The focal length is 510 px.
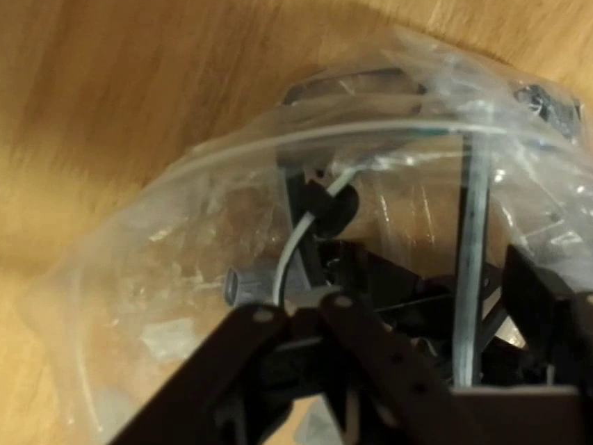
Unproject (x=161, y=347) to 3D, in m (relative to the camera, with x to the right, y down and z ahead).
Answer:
(-0.061, 0.057, 0.241)

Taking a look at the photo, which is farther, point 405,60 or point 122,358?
point 122,358

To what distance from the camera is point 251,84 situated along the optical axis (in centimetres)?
20.9

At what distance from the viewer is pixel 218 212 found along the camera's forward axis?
22.0 centimetres

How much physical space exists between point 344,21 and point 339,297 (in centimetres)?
12.8

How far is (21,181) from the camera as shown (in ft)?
0.686

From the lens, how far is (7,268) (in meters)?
0.221

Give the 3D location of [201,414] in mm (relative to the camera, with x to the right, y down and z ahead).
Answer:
(-16, 33, 88)

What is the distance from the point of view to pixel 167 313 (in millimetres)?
235

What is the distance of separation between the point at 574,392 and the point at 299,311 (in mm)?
65

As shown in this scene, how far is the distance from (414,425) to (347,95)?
155mm

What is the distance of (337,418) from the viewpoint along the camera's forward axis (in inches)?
4.51

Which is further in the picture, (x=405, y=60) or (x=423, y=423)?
(x=405, y=60)

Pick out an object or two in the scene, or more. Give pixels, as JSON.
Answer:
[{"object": "grey-black strip", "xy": [473, 250]}, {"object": "thin pale cable", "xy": [296, 237]}]

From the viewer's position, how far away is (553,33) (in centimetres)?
22.3

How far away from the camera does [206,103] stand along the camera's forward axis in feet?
0.687

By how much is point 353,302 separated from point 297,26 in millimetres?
126
